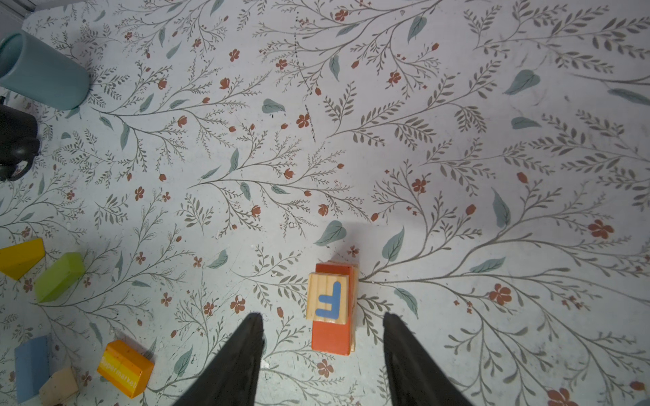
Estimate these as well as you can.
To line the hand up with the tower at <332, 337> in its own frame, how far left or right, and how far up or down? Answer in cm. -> To center the tower at <332, 337> on the tool axis, the gripper moves 0.9 cm to the right and 7.7 cm down.
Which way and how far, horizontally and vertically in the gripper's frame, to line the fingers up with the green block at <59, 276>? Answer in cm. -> Go 32.9 cm to the left and 12.4 cm down.
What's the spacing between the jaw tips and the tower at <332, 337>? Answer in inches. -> Looks like 3.5 in.
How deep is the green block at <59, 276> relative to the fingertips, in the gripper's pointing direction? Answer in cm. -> Looks like 15.6 cm.
